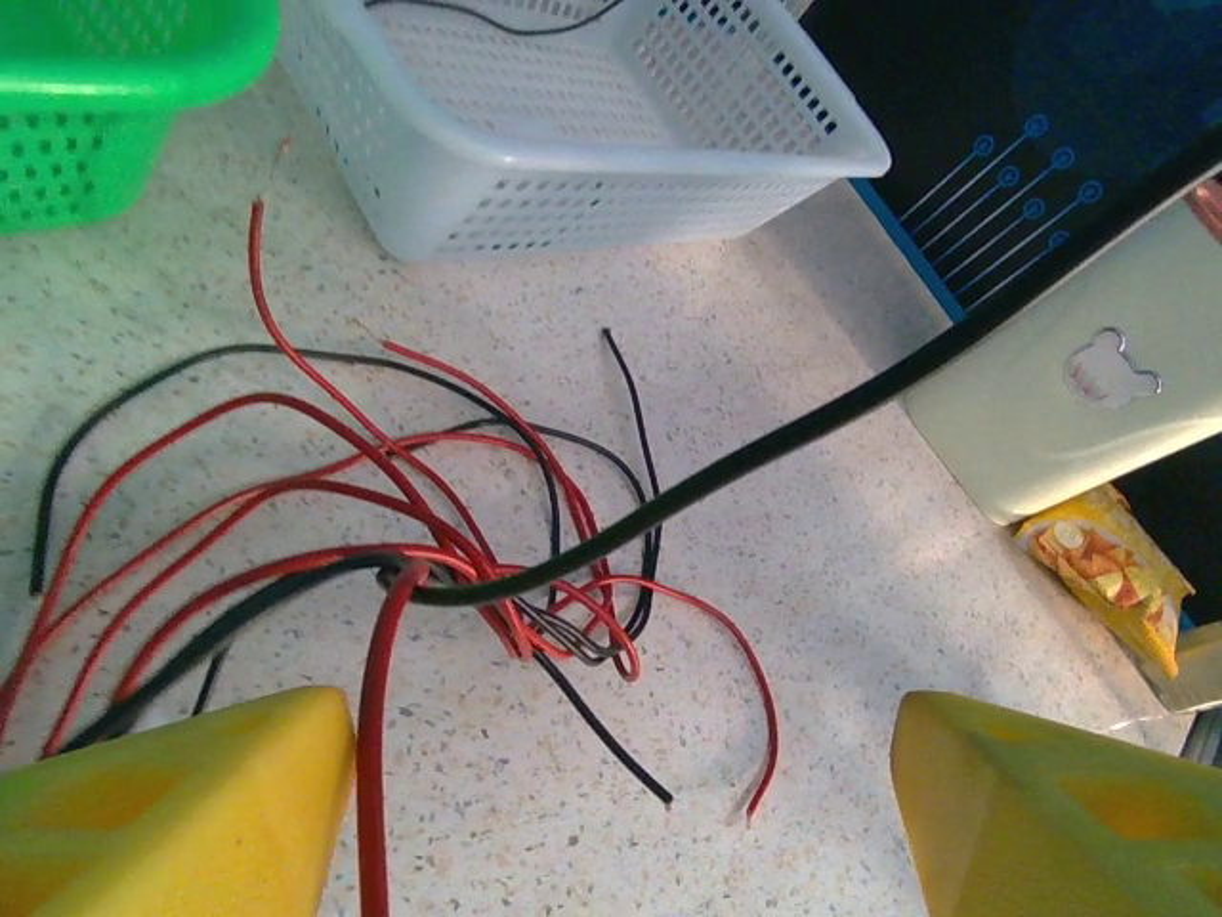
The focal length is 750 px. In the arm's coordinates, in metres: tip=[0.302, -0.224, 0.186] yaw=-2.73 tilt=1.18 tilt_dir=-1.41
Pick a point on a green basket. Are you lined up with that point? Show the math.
Green basket: pixel (100, 75)
Going straight down, the gripper lands at: (311, 881)
Offset right in the picture ≈ -0.119 m
Offset up in the picture ≈ 0.168 m
Picture right, in the arm's axes = (cos(yaw), sin(yaw)) = (cos(-2.73), sin(-2.73)) = (-0.916, -0.400)
Picture up, in the arm's axes = (-sin(yaw), cos(yaw)) = (0.400, -0.916)
Move = offset right × picture right + offset up × picture up = -0.119 × (-0.916, -0.400) + 0.168 × (0.400, -0.916) = (0.176, -0.106) m
New position = tip + move = (0.302, -0.224) + (0.176, -0.106) = (0.478, -0.330) m
Distance to move = √(0.176² + (-0.106)²) = 0.205 m
Lined up (within 0.02 m)? 0.205 ≥ 0.02, so no
